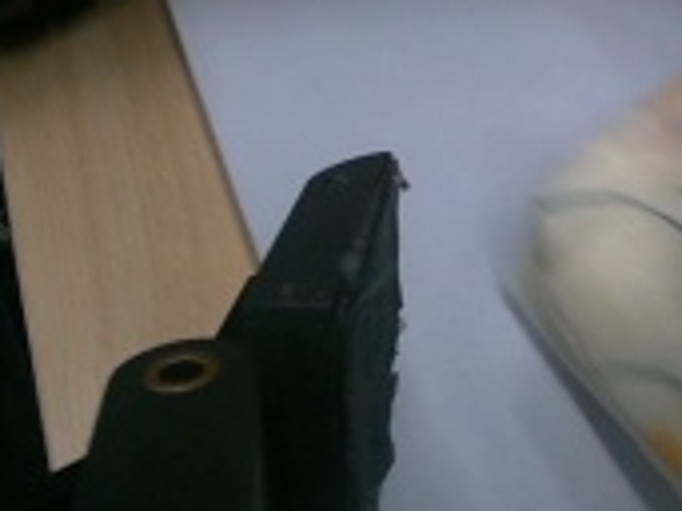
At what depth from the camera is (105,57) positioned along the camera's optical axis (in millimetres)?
195

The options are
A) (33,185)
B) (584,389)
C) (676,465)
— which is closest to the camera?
(676,465)

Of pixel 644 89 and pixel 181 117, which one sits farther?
pixel 181 117

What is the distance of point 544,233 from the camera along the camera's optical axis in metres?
0.130

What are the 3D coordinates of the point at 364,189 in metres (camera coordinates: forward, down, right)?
(0.093, -0.007, 0.003)

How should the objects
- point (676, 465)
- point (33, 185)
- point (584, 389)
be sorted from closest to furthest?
point (676, 465) → point (584, 389) → point (33, 185)

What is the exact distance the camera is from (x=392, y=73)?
15.9cm

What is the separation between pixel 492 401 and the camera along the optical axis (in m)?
0.128

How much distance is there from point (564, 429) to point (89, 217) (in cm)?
10.2

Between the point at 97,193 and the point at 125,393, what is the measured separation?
0.384ft

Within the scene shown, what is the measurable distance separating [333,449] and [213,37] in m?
0.120

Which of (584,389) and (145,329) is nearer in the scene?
(584,389)

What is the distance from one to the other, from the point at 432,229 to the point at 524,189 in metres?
0.017

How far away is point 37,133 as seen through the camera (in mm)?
194

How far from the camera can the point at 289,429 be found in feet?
0.246

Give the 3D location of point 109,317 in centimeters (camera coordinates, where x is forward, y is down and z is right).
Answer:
(16.8, 1.1, -4.1)

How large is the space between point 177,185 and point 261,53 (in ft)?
0.098

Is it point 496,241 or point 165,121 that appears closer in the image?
point 496,241

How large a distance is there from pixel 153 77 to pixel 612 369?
0.400 feet

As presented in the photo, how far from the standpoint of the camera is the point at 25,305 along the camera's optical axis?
17.8 centimetres

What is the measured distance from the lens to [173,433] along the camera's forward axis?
0.065 metres

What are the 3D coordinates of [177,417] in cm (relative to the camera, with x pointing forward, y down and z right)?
(6.6, 1.1, -1.1)

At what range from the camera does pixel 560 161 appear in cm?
14.0
